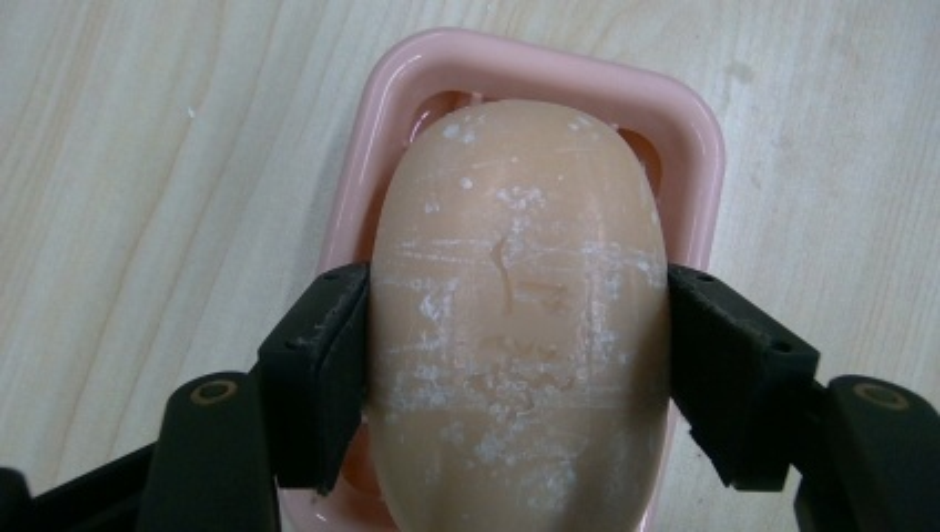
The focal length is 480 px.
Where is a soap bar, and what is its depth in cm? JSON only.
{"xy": [517, 400], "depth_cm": 7.2}
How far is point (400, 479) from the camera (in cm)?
7.6
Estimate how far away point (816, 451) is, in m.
0.07
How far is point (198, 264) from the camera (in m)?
0.14
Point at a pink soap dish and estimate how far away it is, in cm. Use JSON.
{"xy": [451, 69], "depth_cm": 11.4}
